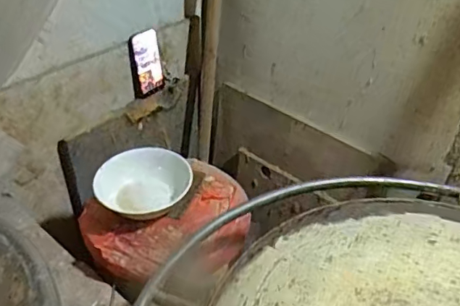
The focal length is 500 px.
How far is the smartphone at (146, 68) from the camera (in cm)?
121.7
